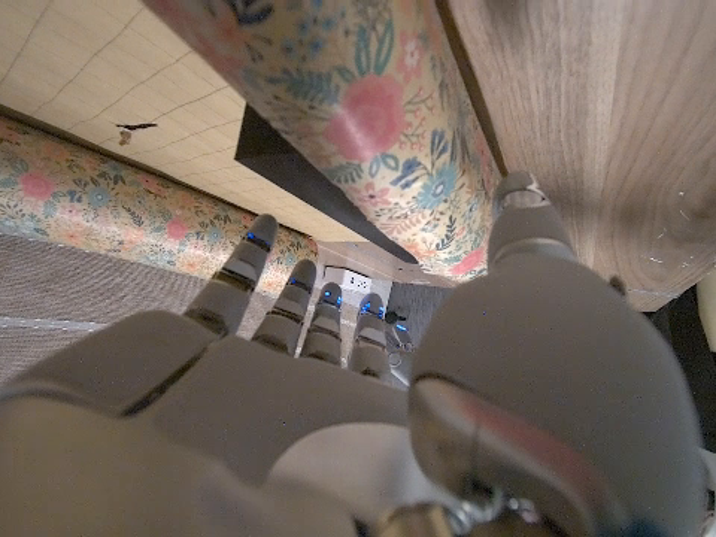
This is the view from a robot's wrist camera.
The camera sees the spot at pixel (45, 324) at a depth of 472 millimetres.
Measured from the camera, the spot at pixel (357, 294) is 1036 millimetres away.
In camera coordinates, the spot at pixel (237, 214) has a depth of 500 millimetres.
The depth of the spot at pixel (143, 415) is 56 millimetres.
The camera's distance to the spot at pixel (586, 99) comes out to 165 millimetres.
